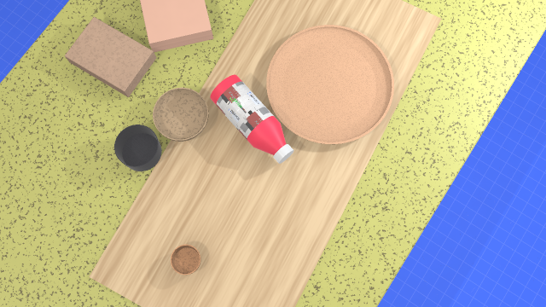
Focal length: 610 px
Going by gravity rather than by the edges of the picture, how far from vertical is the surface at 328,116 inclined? 90 degrees
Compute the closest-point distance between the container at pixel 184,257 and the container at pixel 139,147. 5 inches
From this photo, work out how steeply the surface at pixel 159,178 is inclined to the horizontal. 0 degrees
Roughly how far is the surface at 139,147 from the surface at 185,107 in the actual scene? 4 inches
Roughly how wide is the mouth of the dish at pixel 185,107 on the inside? 3 inches
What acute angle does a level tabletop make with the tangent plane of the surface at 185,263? 0 degrees
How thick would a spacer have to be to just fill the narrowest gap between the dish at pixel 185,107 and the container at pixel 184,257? 6 inches
